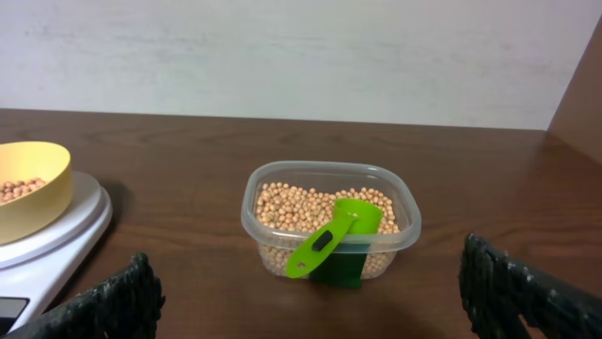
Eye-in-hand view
Operator: How far from the camera would you say the scale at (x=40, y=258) is?
Robot: approx. 26.9 centimetres
Operator: Would the gripper still be short of the yellow bowl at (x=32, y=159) after advancing 50 centimetres in the direction it points? (yes/no)
Robot: no
Operator: From the fingertips, how far forward (along the gripper axis) is the scoop at (x=343, y=225)?
Robot: approx. 13.5 centimetres
Operator: How far is the scale displaced sideways from the gripper fingers?
Robot: left by 23.0 centimetres
Operator: How far do I shift left or right to line up with the scoop at (x=343, y=225)?
Robot: right by 3.6 centimetres
